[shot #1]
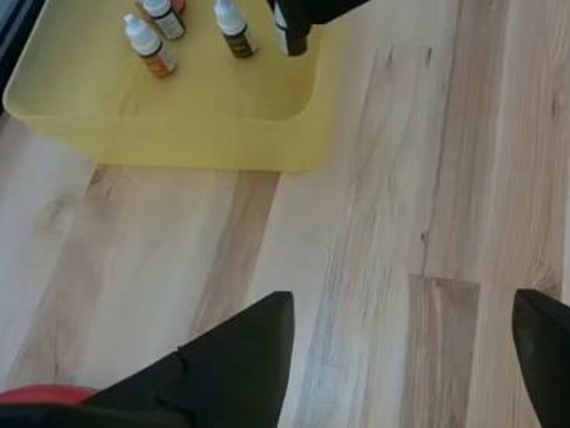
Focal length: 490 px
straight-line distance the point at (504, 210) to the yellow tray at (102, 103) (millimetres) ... 288
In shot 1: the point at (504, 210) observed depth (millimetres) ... 270
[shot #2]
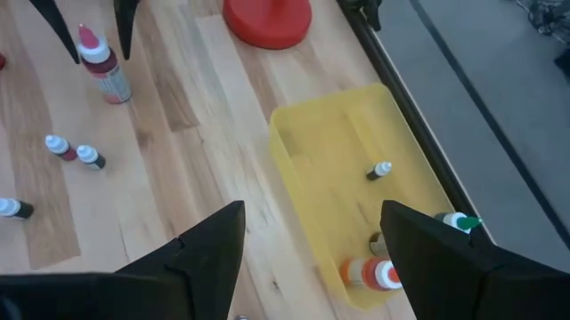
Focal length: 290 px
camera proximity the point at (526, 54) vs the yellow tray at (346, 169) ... yellow tray at (346, 169)
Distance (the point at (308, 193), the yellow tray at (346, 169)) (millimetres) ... 74
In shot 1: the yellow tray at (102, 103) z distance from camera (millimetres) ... 379
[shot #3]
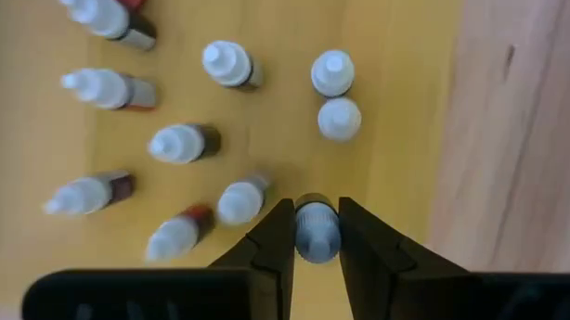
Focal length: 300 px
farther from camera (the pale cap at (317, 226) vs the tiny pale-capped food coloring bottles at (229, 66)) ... tiny pale-capped food coloring bottles
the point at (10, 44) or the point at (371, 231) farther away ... point at (10, 44)
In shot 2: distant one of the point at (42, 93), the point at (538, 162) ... point at (538, 162)
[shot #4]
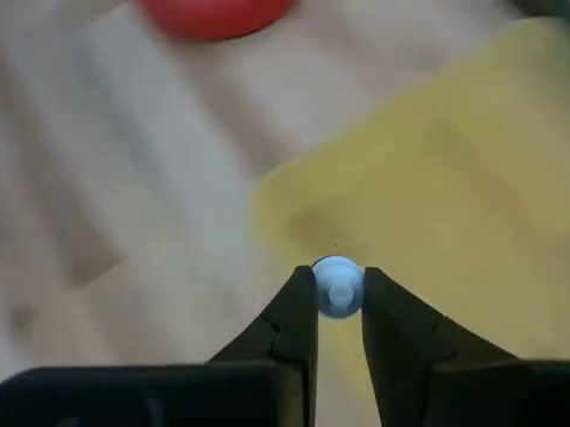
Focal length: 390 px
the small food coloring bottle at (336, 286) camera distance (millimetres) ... 101
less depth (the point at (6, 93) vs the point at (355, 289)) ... point at (355, 289)
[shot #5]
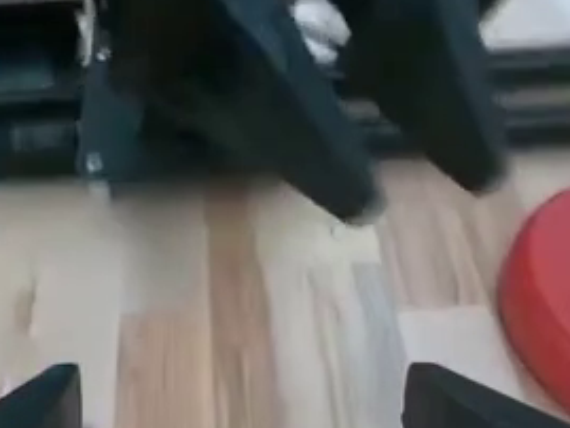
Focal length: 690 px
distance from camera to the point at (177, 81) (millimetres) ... 179
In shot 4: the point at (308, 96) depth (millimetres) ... 267
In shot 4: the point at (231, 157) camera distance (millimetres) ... 260
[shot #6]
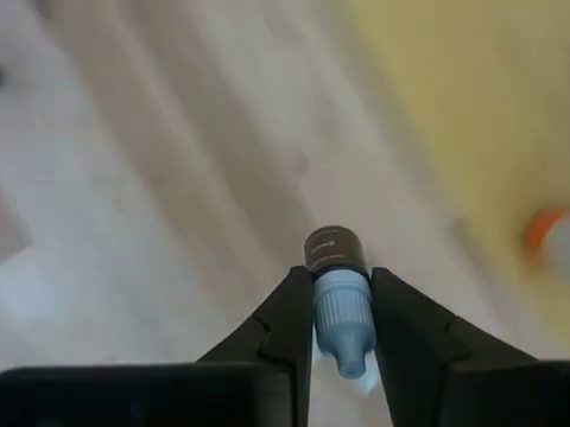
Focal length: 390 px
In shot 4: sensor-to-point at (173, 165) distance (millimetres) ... 263
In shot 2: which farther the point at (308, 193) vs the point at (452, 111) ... point at (452, 111)
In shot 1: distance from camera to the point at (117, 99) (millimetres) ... 379
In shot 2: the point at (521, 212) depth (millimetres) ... 1583
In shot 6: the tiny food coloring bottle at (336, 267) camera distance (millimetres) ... 103
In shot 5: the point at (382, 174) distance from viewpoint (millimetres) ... 404
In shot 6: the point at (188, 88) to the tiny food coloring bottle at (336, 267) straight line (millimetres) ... 173
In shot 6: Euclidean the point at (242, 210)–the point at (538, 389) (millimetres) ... 213
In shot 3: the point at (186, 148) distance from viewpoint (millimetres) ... 132
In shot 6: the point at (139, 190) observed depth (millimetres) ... 249
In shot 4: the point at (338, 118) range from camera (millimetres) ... 261
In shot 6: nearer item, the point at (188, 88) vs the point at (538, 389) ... point at (538, 389)
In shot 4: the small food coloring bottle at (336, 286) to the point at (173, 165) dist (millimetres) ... 191
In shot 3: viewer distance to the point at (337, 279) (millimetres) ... 163
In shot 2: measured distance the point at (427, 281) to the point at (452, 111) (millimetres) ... 1940
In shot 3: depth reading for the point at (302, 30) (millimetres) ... 152
